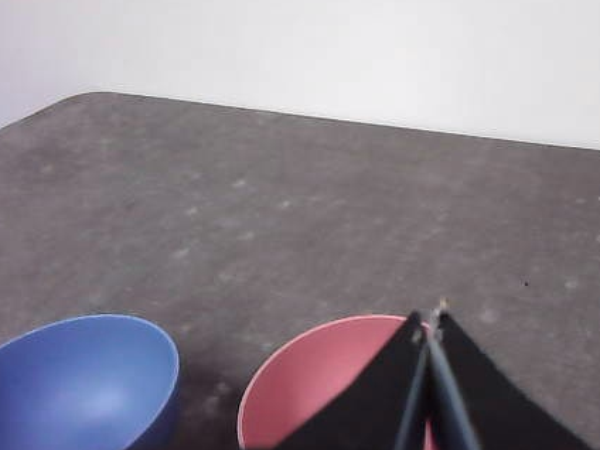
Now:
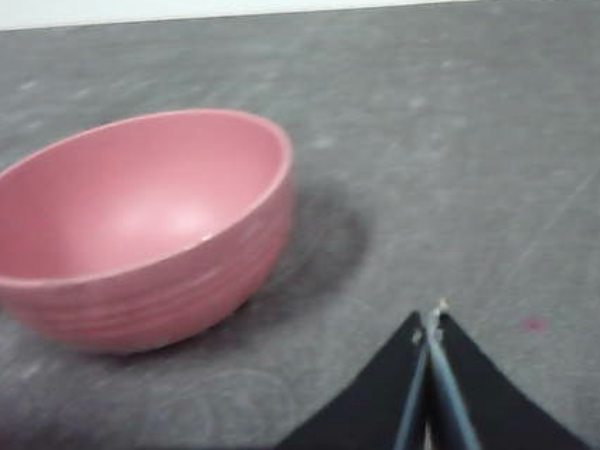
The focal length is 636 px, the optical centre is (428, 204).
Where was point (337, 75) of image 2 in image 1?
[500, 230]
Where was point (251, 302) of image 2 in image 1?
out of view
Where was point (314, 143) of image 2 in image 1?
[481, 315]
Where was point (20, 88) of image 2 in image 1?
[234, 185]
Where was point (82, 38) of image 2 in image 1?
[280, 132]
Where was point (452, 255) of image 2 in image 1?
out of view
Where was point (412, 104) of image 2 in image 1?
[567, 285]
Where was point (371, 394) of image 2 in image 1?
on the gripper
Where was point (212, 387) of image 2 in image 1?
out of view
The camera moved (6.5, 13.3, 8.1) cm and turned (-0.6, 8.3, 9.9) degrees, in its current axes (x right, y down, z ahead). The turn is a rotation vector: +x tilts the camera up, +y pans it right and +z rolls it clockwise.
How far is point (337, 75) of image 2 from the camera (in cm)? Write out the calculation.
In image 1: (500, 230)
Lens distortion: small
Corrected for the turn = (500, 230) rotated by (0.6, -8.3, -9.9) degrees = (411, 218)
Shift in y = 218 − 75 = 143 px
Pixels from centre = 218 − 204 = 14 px
Depth = (focal length × move down − pixels from centre × move ahead) / shift = (636 × 13.3 − 14 × 8.1) / 143 = (8458.8 − 113.4) / 143 = 8345.4 / 143 = 58.4 cm
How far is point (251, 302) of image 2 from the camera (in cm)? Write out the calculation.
In image 1: out of view, so can't triangulate
Estimated depth ≈ 32.8 cm
